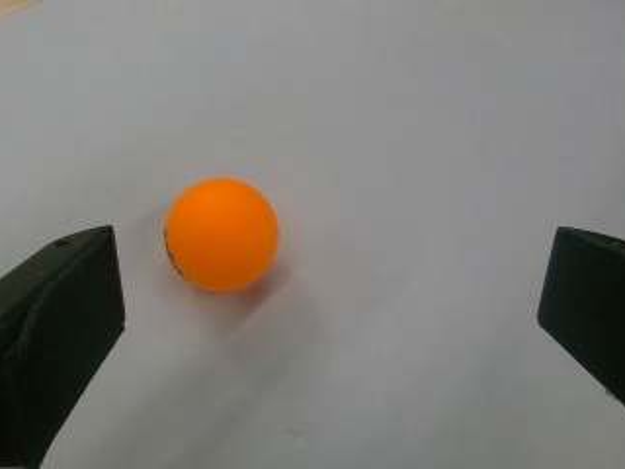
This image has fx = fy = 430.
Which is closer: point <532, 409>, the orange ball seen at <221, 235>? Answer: The orange ball seen at <221, 235>.
